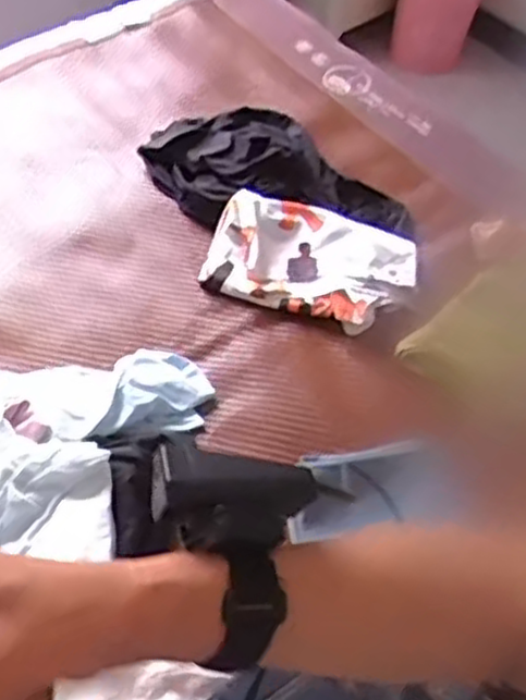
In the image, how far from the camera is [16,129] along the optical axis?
139.5 centimetres

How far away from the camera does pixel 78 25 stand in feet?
4.985

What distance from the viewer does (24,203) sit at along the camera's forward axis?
4.278 ft

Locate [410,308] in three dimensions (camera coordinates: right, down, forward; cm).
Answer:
(20.7, -5.7, 121.7)

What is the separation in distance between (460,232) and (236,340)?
0.405 metres

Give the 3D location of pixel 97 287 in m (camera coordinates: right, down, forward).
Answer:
(-0.253, -0.094, 1.230)

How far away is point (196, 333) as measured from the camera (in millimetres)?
1188

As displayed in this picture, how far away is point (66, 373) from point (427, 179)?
0.664m

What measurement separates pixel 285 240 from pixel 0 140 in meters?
0.530

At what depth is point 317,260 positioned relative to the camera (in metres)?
1.240

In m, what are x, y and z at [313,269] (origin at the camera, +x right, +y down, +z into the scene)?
(0.070, -0.116, 1.230)

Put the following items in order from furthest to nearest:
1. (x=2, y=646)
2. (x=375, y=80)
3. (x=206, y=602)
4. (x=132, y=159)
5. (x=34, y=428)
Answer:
1. (x=375, y=80)
2. (x=132, y=159)
3. (x=34, y=428)
4. (x=206, y=602)
5. (x=2, y=646)

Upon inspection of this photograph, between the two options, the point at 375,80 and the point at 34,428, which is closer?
the point at 34,428

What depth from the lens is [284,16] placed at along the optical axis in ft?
5.134

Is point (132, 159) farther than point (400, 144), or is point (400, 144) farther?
point (400, 144)

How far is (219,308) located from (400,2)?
1284 mm

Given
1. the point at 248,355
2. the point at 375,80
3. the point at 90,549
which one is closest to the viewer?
the point at 90,549

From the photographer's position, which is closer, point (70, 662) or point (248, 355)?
point (70, 662)

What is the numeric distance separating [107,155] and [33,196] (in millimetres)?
146

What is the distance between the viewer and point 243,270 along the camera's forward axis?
1220mm

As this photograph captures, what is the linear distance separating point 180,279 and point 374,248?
29.7cm

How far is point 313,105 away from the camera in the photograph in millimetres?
1470

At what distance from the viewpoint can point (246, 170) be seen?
134.0 centimetres
